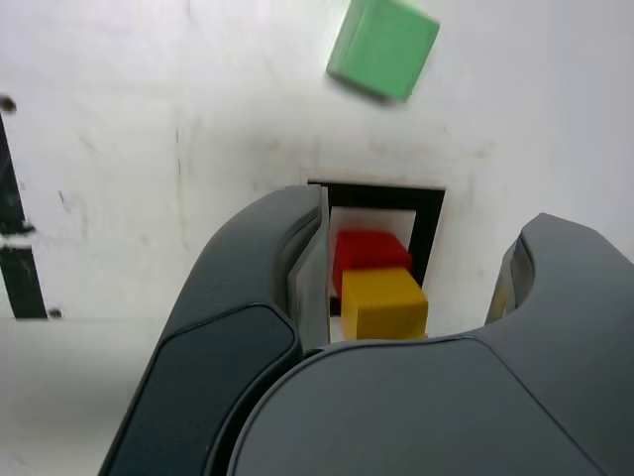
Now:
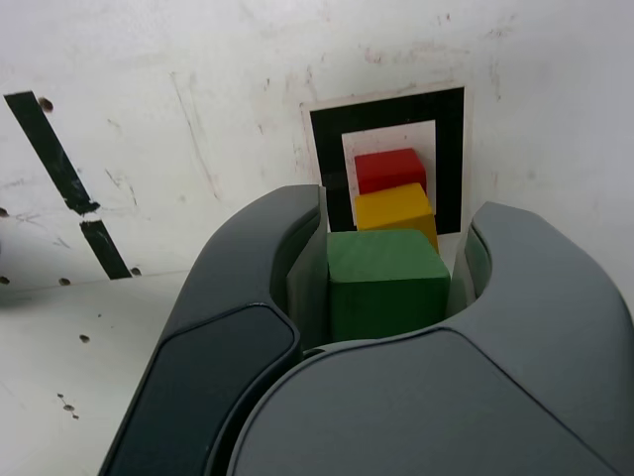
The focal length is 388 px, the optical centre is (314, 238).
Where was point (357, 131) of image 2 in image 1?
[346, 207]
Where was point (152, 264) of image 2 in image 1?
[81, 307]
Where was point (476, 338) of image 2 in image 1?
on the gripper
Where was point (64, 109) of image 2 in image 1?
[29, 114]
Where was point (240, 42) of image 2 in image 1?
[258, 99]
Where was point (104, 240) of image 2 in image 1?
[26, 272]
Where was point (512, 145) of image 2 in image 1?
[472, 246]
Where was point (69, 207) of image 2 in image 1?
out of view
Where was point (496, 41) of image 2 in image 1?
[477, 158]
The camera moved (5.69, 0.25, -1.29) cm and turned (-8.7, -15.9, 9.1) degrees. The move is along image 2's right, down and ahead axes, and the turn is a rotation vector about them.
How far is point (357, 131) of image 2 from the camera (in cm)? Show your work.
In image 1: (346, 207)
Lens distortion: small
Corrected for the turn = (346, 207) rotated by (8.7, 15.9, -9.1) degrees = (451, 128)
Parallax in x = 451 - 357 = 94 px
Pixels from centre = 451 - 314 = 137 px
Depth = (focal length * move right - pixels from centre * move ahead) / parallax = (388 * 5.69 - 137 * (-1.29)) / 94 = (2207.72 - (-176.73)) / 94 = 2384.45 / 94 = 25.4 cm
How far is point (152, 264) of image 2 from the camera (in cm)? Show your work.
In image 1: (81, 307)
Lens distortion: small
Corrected for the turn = (81, 307) rotated by (8.7, 15.9, -9.1) degrees = (219, 266)
Parallax in x = 219 - 152 = 67 px
Pixels from centre = 219 - 314 = -95 px
Depth = (focal length * move right - pixels from centre * move ahead) / parallax = (388 * 5.69 - (-95) * (-1.29)) / 67 = (2207.72 - 122.55) / 67 = 2085.17 / 67 = 31.1 cm
